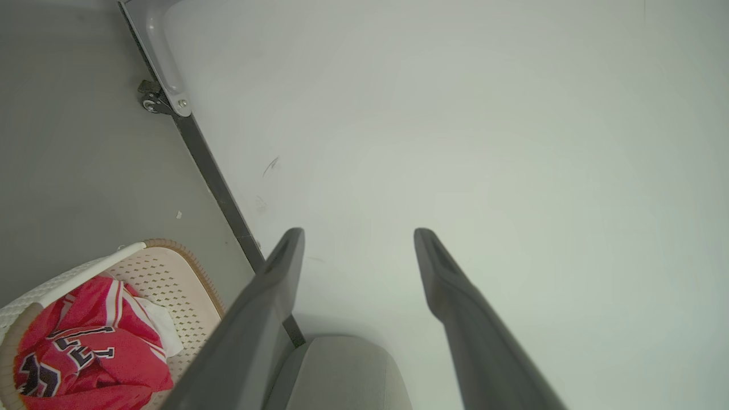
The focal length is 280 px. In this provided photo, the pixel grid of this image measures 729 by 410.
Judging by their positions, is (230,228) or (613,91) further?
(230,228)

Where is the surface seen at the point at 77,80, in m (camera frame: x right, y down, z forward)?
(-0.460, -0.192, 0.430)

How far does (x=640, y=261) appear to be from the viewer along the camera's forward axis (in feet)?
1.835

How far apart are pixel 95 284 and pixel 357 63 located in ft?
1.696

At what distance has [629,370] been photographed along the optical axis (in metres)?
0.679

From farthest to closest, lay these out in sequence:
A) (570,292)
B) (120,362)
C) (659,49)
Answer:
(570,292)
(659,49)
(120,362)

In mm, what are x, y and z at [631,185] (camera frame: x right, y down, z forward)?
(500, -26, 505)

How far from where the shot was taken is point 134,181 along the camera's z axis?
0.496 metres

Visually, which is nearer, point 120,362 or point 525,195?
point 120,362

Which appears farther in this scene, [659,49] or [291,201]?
[291,201]

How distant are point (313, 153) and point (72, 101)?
1.300ft

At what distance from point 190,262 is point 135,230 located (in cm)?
17.6

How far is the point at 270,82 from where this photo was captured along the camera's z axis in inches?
21.28

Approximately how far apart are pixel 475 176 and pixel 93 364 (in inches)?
25.10

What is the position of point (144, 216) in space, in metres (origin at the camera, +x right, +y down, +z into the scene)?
(-0.397, 0.031, 0.502)

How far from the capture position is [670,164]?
0.478 metres

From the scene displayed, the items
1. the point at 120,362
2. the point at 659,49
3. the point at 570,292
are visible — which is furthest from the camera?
the point at 570,292

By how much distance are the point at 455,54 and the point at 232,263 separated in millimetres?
666

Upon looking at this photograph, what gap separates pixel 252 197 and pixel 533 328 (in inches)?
29.57

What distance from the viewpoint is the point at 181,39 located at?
0.526m

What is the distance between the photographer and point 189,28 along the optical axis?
51.6 centimetres

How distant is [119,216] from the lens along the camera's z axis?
1.509ft

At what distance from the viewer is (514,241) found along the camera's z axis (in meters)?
0.595
